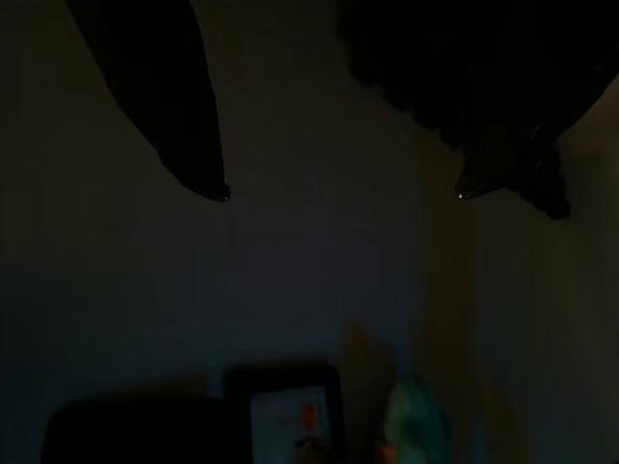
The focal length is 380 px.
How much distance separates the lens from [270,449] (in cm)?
21.1

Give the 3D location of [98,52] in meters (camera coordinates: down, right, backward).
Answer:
(-0.032, -0.037, -0.067)

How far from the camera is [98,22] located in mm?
62

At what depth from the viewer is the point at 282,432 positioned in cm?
21.9

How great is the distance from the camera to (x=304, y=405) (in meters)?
0.23

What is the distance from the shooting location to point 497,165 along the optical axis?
0.09 meters

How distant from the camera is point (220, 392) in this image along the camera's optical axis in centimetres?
21.4

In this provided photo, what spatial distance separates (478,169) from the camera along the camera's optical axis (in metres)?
0.10

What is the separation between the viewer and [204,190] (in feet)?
0.33

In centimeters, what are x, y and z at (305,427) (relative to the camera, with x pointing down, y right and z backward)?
(11.4, -0.4, -22.8)

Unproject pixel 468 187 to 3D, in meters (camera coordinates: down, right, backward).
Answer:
(-0.013, 0.042, -0.104)

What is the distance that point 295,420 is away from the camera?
0.23 meters
